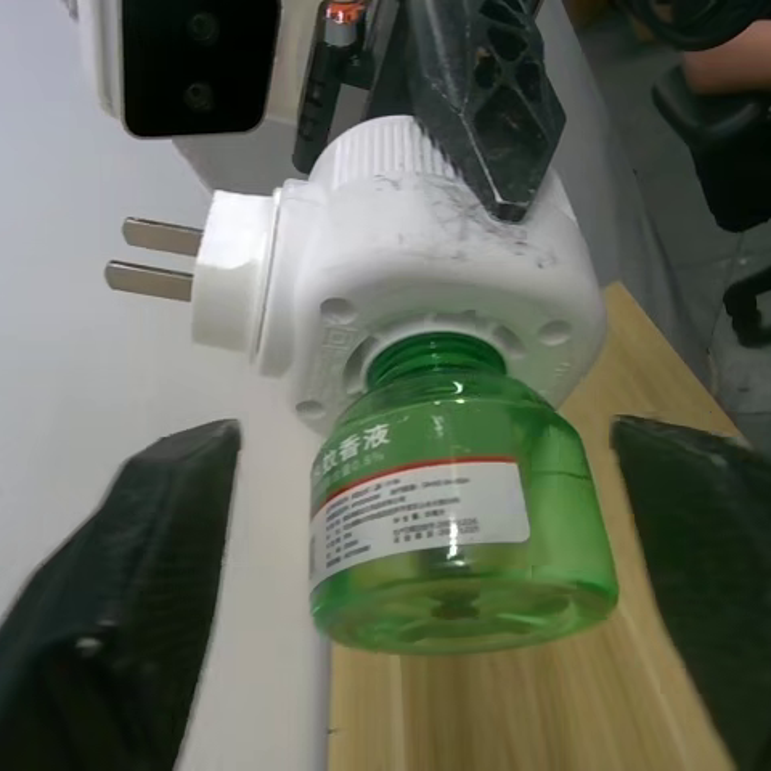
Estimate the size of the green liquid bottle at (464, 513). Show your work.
True span ≈ 5.0 cm
Edges: (464, 336), (464, 651)
Span in the image = 651 − 336 = 315 px
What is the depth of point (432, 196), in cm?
9.8
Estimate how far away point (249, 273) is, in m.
0.102
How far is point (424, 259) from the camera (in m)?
0.093
